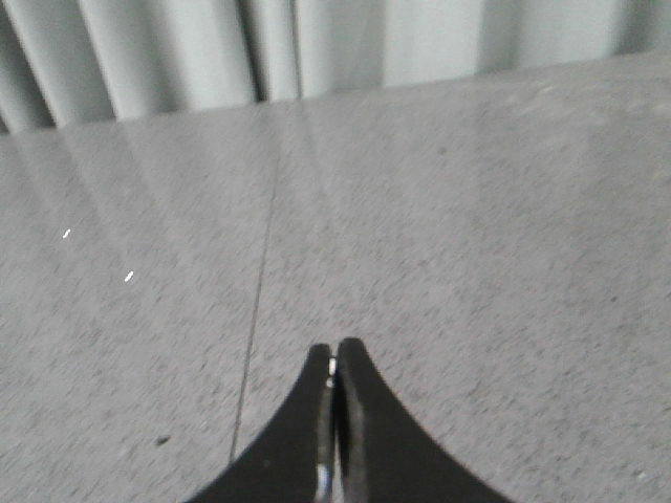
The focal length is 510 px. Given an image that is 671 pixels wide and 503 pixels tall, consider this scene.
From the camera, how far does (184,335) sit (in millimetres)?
353

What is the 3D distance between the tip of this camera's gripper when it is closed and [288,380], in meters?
0.205

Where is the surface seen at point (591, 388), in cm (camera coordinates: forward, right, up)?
(28.3, 14.1, -8.1)

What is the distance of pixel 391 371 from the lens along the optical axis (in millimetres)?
308

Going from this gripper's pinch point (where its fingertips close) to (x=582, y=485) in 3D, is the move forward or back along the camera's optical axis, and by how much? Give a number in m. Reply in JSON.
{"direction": "forward", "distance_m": 0.126}

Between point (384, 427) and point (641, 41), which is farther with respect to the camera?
point (641, 41)

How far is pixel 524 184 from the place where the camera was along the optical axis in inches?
17.79

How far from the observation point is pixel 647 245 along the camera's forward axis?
369 mm

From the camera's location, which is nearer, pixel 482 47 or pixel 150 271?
pixel 150 271

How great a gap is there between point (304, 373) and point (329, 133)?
507 millimetres

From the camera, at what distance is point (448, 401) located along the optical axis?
0.940ft

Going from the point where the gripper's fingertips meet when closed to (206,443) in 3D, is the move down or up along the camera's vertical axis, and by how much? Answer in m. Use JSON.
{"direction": "down", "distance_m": 0.080}

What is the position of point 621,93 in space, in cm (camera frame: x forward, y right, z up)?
(57.1, 31.7, 16.0)

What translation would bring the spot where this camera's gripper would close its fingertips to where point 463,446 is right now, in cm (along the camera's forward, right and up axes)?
(14.8, 6.4, -7.4)

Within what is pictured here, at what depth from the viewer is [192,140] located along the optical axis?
0.610 metres

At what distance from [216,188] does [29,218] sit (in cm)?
18.4

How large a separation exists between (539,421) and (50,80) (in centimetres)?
69.7

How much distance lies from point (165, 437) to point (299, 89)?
49.9 cm

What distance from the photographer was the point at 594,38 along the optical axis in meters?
0.645

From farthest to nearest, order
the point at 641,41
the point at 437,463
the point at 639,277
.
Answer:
1. the point at 641,41
2. the point at 639,277
3. the point at 437,463

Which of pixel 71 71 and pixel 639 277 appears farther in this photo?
pixel 71 71

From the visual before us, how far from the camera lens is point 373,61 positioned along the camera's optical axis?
66.8 centimetres

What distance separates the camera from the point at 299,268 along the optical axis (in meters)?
0.397

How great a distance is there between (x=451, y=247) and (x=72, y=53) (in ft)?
1.884

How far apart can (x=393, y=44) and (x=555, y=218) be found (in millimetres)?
351

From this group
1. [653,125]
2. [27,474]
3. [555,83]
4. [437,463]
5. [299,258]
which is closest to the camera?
[437,463]

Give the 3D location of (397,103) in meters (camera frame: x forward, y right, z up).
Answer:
(0.626, 0.079, 0.165)
